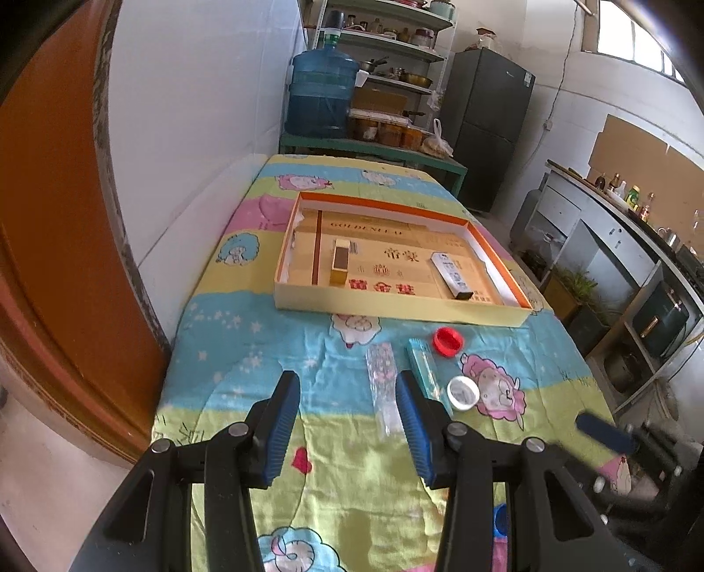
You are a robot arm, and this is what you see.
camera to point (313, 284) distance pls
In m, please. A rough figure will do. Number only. 0.29
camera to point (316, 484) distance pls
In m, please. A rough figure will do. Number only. 0.15
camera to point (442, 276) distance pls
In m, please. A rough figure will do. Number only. 0.33
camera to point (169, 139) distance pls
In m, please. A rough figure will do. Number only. 0.16
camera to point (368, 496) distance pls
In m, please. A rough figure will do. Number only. 0.15
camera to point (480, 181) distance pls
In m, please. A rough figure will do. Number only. 1.91
